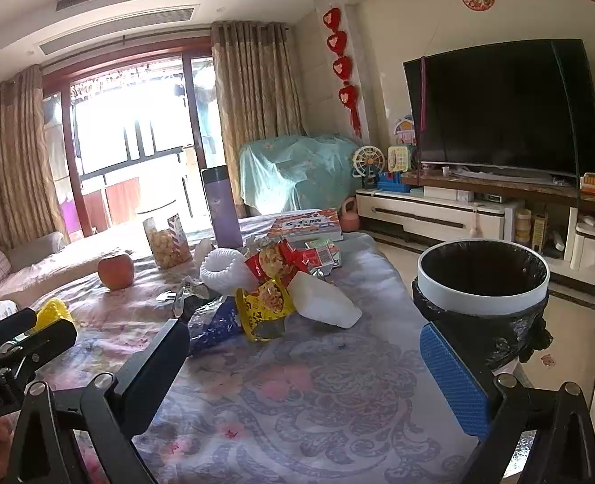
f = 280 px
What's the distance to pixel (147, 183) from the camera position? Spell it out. Three hundred thirty-one centimetres.
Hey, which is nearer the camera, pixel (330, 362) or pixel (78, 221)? Pixel (330, 362).
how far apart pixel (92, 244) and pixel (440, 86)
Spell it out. Two hundred thirty-eight centimetres.
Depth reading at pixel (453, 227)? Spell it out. One hundred thirty-four centimetres.
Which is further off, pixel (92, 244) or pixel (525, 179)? Pixel (92, 244).
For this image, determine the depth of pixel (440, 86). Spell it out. One hundred twenty-seven centimetres.
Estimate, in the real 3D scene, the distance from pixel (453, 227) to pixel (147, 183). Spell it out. Three hundred fifty-six centimetres.
